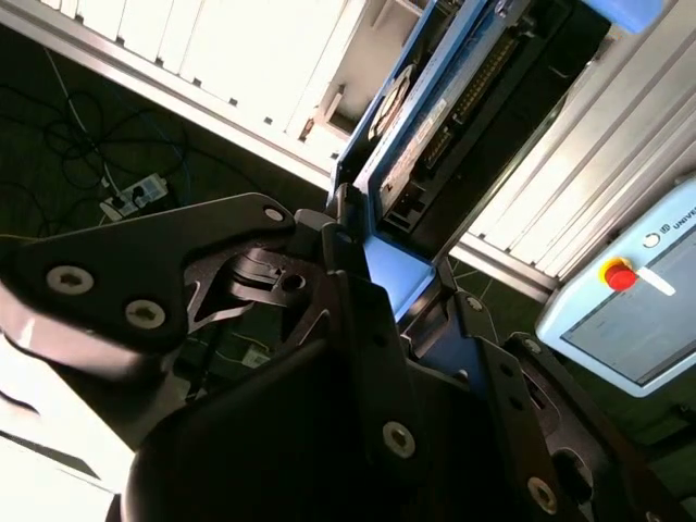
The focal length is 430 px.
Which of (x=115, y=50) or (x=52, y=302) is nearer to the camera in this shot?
(x=52, y=302)

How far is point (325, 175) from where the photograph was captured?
1.586ft

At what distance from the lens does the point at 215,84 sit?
43.5cm

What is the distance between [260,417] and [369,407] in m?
0.017

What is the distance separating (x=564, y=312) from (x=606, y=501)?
48.6cm

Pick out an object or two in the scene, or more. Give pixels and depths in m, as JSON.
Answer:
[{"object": "teach pendant", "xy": [631, 315], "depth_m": 0.528}, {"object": "disk", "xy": [430, 121], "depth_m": 0.132}]

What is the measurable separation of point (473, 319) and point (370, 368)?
0.052 metres

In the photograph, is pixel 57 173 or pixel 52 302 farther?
pixel 57 173

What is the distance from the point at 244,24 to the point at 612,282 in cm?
47.5

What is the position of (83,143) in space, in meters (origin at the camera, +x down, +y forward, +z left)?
(-0.357, 1.312, 0.811)

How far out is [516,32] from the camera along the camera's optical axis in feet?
0.358

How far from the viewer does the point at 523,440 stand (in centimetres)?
8.0

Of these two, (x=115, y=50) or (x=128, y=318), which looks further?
(x=115, y=50)

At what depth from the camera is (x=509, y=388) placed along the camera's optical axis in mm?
92

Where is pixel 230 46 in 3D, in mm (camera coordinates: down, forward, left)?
(-207, 416, 114)

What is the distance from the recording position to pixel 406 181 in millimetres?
131

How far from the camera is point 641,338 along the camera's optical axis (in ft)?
1.799

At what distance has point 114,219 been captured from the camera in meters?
1.420
